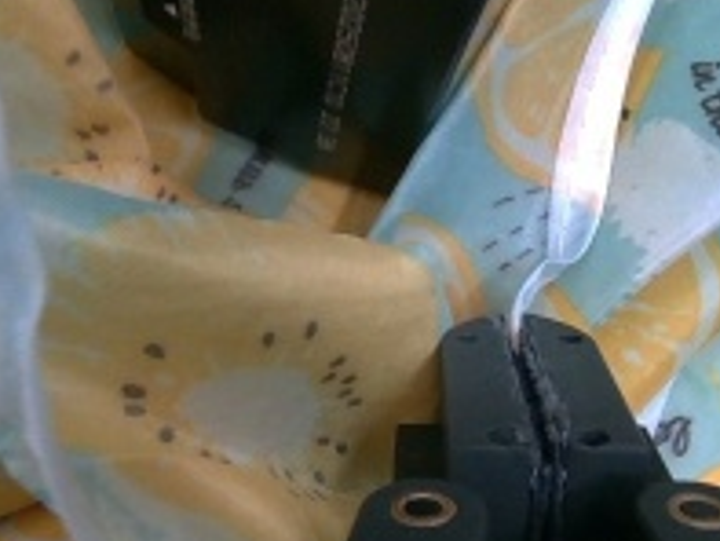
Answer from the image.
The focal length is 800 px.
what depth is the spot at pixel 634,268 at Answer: 104 mm
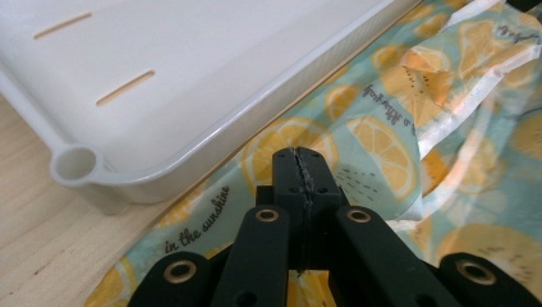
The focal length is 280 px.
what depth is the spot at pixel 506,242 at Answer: 131 mm
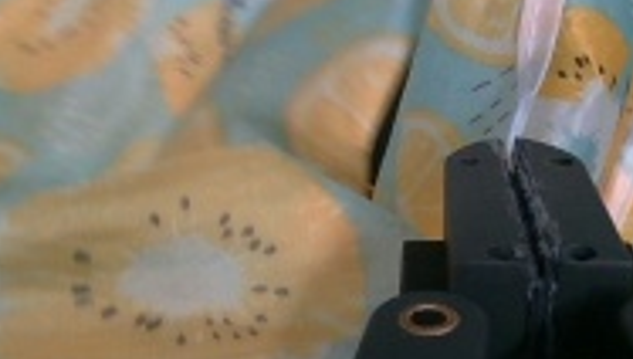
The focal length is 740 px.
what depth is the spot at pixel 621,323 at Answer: 68 mm
